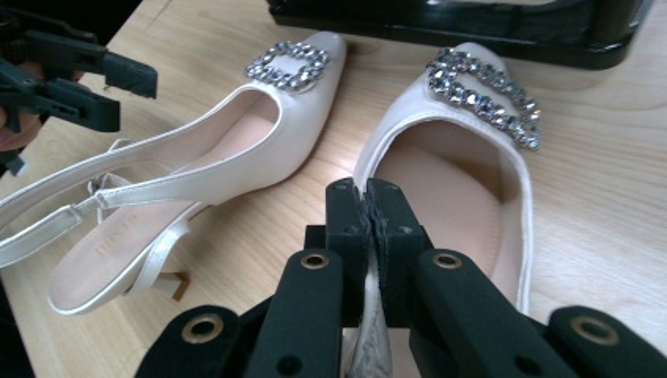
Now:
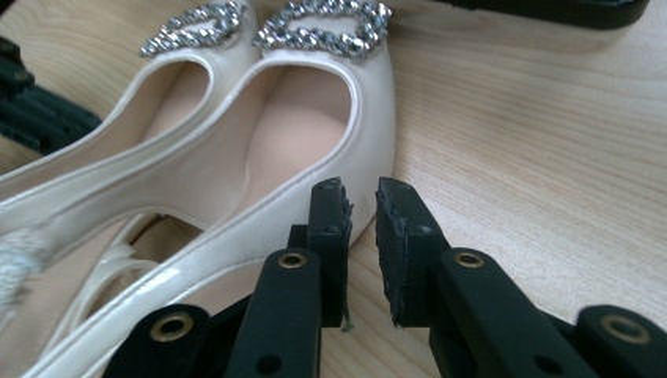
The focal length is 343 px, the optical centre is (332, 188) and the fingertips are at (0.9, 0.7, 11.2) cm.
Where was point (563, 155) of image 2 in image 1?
[563, 175]
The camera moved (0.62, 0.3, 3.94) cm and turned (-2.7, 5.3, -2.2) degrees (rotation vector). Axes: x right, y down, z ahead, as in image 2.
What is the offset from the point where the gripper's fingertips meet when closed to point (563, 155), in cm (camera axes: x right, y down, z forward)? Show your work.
Same point in image 1: (563, 175)
Lens distortion: small
Without the rotation = (563, 175) rotated by (2.7, -5.3, 2.2) degrees = (521, 168)
Disparity in x = 521 − 563 = -42 px
Pixels from centre = 521 − 332 = 189 px
Depth = (focal length × move right − pixels from centre × move ahead) / disparity = (343 × 0.62 − 189 × 3.94) / (-42) = (212.66 − 744.66) / (-42) = -532 / (-42) = 12.7 cm
Right of the camera = (x − centre x) × depth / focal length = (563 − 332) × 12.7 / 343 = 8.6 cm
Down from the camera = (y − centre y) × depth / focal length = (155 − 188) × 12.7 / 343 = -1.2 cm
Offset = (right, down, depth) − fingertips = (8.6, -1.2, 12.7) − (0.9, 0.7, 11.2) = (7.7, -1.9, 1.5) cm
Between the fingers? no
